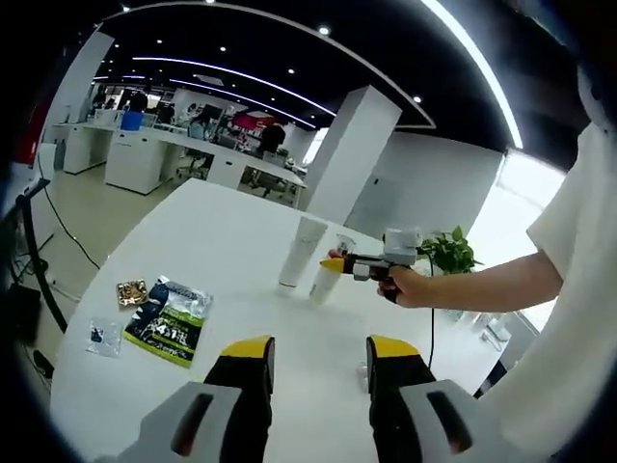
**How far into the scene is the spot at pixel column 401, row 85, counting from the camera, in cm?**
206.2

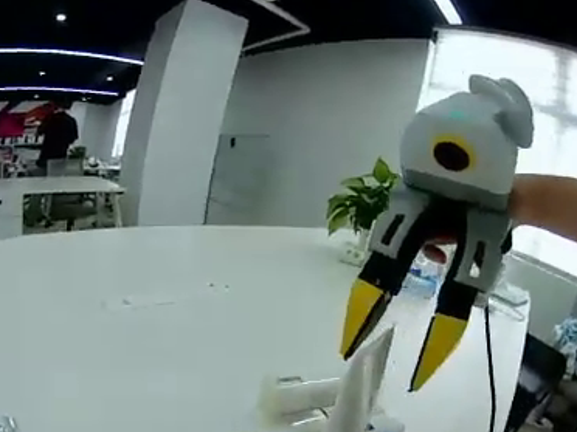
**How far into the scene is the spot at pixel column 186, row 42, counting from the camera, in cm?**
247.1

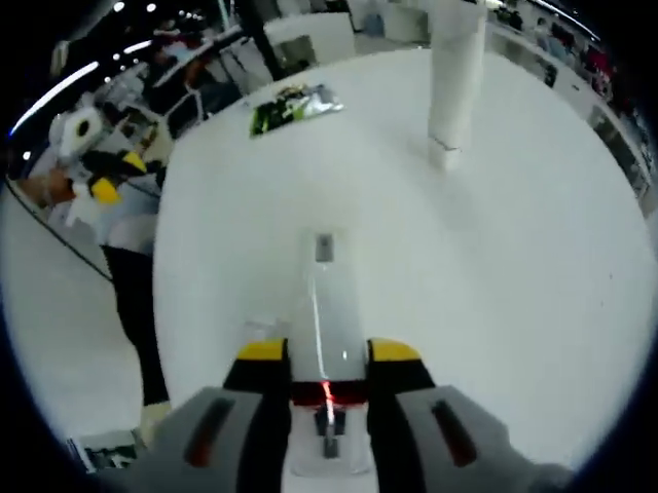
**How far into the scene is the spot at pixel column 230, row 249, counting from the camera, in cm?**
15.2

